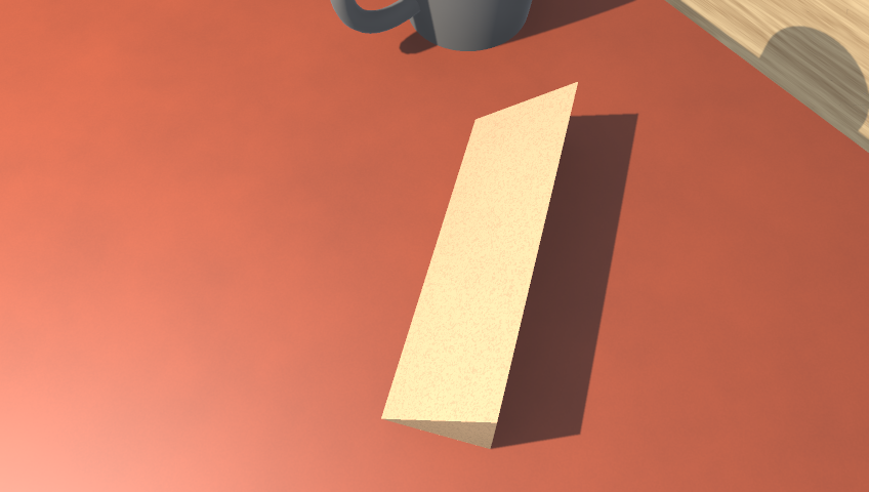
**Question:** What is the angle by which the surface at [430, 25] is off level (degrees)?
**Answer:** Approximately 84 deg

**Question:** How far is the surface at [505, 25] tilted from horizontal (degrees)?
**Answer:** Approximately 84 deg

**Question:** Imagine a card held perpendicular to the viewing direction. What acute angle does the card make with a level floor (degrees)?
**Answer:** Approximately 28 deg

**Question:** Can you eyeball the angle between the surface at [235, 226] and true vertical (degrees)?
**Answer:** Approximately 90 deg

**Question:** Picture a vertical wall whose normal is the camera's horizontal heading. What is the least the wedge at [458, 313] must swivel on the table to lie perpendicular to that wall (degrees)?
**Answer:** Approximately 17 deg

